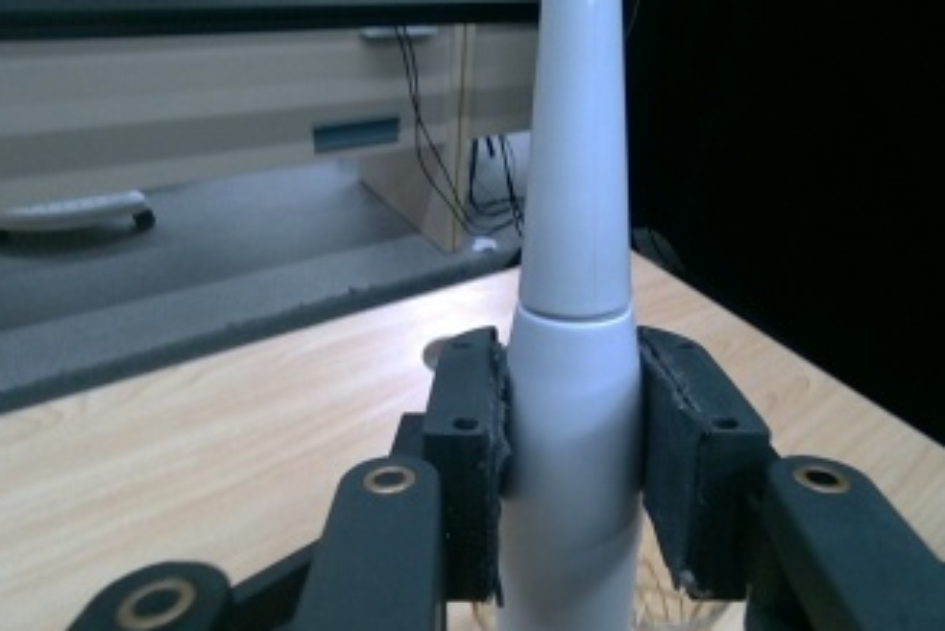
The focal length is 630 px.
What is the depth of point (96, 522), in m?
0.335
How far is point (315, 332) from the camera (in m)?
0.486
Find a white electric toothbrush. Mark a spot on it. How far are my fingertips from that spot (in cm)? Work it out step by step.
Where the fingertips would meet: at (557, 357), depth ≈ 11.2 cm
White electric toothbrush: at (571, 525), depth ≈ 9.6 cm
Forward = object depth - fingertip depth = 9.6 - 11.2 = -1.6 cm
Right of the fingertips ≈ 0.1 cm
Down from the fingertips ≈ 2.6 cm
Distance = √(forward² + right² + down²) = √((-1.6)² + 0.1² + 2.6²) = 3.1 cm
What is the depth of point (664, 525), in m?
0.088
